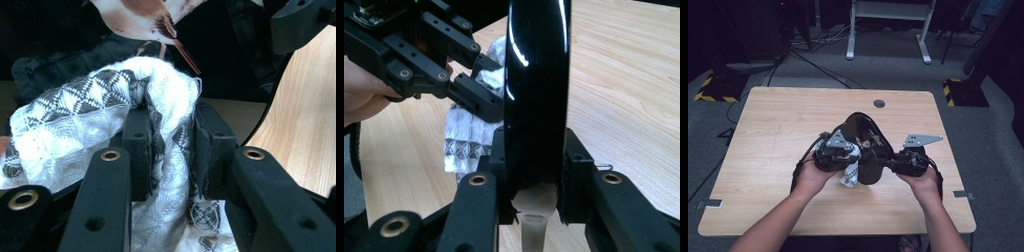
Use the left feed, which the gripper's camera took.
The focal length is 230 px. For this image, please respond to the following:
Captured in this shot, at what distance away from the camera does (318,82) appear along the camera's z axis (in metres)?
0.300

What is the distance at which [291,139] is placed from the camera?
0.820 feet

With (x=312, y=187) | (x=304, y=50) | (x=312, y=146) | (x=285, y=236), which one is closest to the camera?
(x=285, y=236)

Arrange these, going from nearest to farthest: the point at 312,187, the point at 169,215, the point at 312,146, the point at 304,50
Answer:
the point at 169,215
the point at 312,187
the point at 312,146
the point at 304,50

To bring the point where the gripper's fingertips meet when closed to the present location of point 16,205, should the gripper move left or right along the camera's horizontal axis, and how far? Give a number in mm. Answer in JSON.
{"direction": "left", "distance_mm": 35}

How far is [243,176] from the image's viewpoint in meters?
0.067

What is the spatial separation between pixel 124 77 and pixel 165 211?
4.8 cm

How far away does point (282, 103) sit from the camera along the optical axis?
0.275m

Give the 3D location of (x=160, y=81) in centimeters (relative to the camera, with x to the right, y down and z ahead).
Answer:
(-0.3, -1.6, 8.1)

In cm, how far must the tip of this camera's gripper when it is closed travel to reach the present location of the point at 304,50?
31.3

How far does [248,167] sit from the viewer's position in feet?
0.224

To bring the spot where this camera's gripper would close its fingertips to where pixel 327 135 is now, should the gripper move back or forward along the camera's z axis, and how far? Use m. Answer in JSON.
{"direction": "forward", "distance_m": 0.149}

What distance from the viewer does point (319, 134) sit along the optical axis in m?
0.258

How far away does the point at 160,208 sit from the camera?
0.259 feet

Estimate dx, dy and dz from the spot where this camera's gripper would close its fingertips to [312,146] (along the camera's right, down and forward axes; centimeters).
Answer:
(15.3, 2.6, 14.0)

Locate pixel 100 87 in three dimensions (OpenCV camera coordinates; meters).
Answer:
(-0.022, -0.013, 0.073)

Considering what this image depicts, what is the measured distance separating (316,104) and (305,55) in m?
0.086

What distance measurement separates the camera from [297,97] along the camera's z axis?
28.3 cm

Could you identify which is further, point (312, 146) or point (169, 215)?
point (312, 146)

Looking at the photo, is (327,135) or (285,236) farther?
(327,135)

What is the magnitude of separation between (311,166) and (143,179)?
22.3 cm

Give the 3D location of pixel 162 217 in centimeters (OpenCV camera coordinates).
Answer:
(-0.2, 3.2, 8.0)

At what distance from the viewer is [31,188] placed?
5.9 cm

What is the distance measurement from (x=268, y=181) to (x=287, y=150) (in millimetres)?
203

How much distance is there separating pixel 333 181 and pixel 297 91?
0.370 feet

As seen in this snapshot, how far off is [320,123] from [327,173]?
0.061 meters

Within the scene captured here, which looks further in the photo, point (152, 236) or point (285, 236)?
point (152, 236)
